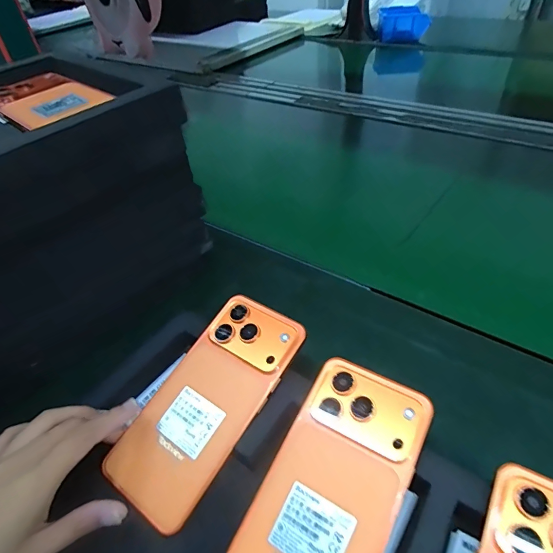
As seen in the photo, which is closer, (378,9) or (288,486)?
(288,486)

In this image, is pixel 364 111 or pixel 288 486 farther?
pixel 364 111

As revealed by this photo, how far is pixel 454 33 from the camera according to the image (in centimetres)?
138.3

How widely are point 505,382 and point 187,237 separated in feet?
1.005

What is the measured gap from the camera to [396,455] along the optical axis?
23.4 cm

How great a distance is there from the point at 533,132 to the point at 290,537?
0.693 meters

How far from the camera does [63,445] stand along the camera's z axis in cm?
23.1

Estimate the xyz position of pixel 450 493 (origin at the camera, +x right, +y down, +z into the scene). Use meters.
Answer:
(0.102, 0.128, 0.226)

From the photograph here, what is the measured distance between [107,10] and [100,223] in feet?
3.455

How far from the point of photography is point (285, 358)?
0.285 metres

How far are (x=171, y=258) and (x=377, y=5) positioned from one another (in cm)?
119.4

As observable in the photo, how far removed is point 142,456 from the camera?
0.266 meters

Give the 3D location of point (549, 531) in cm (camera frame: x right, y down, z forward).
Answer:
(14.1, 13.1, 19.8)

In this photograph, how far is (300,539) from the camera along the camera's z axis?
0.219 m

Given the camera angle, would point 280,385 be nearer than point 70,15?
Yes

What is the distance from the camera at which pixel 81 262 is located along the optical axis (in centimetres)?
30.8

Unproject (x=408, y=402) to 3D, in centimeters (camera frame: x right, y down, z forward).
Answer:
(8.6, 8.2, 25.0)

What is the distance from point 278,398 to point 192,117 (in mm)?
844

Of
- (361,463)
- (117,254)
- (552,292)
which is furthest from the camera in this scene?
(552,292)

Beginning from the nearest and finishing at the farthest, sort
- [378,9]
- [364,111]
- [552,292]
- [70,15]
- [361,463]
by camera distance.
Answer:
[361,463]
[552,292]
[364,111]
[378,9]
[70,15]

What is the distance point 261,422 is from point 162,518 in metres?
0.083

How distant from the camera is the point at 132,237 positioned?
0.333m

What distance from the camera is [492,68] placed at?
1574 millimetres
